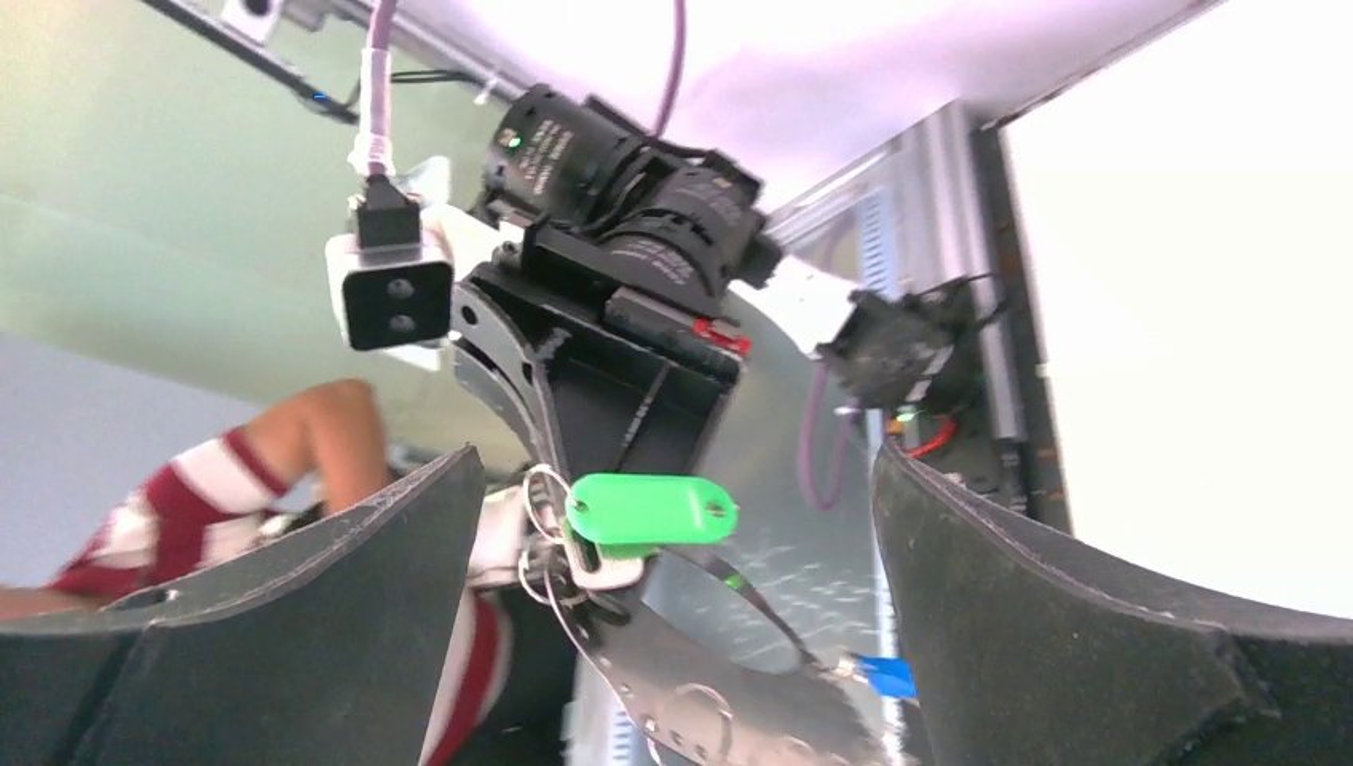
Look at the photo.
(1) Where along the depth axis is the green tag at (x=632, y=509), counting from the camera (inches)?
Solution: Somewhere near 7.6 in.
(2) Judging by the image, how wide do you think the green tag at (x=632, y=509) is (inches)?
Solution: 0.8 in
(3) What's the end-to-end length of the green tag at (x=632, y=509) (inches)?
Solution: About 1.9 in.
